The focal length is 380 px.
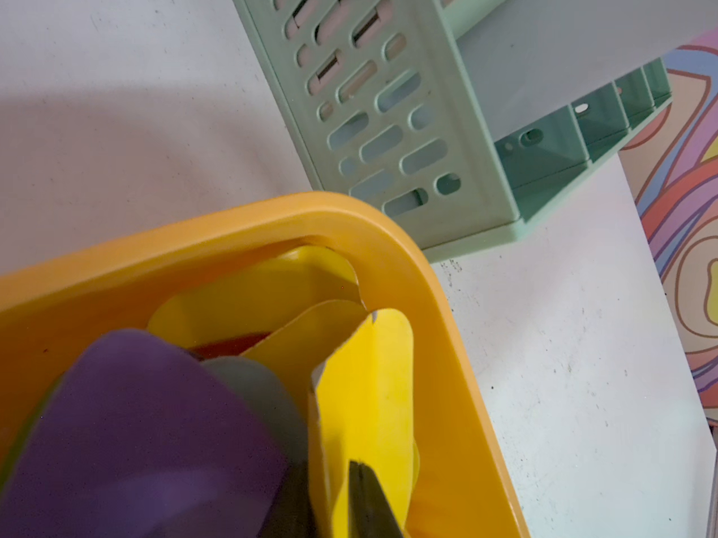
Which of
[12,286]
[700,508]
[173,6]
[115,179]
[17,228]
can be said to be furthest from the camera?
[700,508]

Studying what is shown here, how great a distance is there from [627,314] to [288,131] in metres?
0.434

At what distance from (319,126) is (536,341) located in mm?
235

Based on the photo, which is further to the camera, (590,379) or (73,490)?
(590,379)

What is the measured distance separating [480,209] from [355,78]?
0.228ft

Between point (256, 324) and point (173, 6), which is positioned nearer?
point (256, 324)

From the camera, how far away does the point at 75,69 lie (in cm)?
12.8

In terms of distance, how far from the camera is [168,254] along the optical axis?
7.7cm

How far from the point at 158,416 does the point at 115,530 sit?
20 mm

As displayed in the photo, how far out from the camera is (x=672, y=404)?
495mm

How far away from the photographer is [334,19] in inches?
5.84

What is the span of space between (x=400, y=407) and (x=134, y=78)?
150mm

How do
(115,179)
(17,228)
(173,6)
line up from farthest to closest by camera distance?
(173,6) > (115,179) > (17,228)

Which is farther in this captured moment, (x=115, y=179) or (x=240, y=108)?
(x=240, y=108)

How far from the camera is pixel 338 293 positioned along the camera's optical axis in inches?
5.05

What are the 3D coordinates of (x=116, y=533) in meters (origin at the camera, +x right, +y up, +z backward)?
(-0.046, -0.047, -0.068)

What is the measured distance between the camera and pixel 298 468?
8.9cm

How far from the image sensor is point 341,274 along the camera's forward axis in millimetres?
129

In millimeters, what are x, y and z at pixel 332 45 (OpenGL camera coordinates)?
(-11, 84, -152)

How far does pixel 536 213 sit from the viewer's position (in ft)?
0.463

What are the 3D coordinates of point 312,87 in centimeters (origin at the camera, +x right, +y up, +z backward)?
(-2.1, 7.6, -16.8)

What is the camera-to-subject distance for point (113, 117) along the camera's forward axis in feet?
0.438
